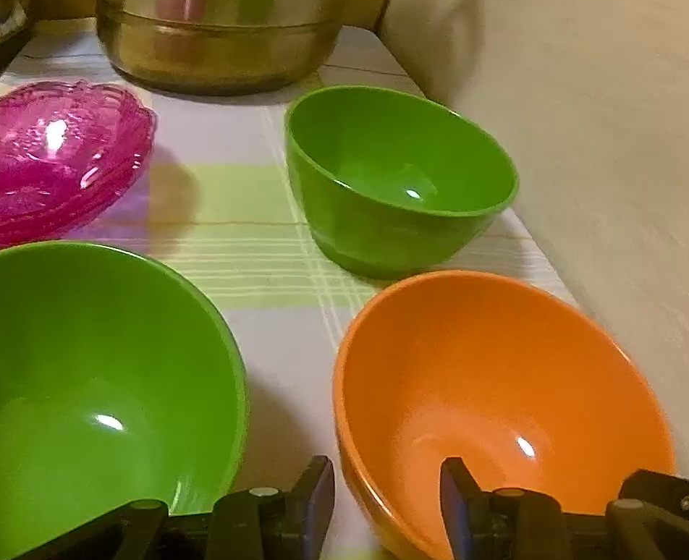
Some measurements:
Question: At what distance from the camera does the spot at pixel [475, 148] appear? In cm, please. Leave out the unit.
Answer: 36.4

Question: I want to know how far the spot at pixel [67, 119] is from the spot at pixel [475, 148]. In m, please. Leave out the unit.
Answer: 0.297

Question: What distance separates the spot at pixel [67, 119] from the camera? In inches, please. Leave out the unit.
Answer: 13.8

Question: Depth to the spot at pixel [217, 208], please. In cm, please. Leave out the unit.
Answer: 36.5

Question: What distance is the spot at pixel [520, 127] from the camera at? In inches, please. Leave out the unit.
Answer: 17.9

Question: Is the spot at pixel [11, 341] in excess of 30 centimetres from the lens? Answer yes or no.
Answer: no

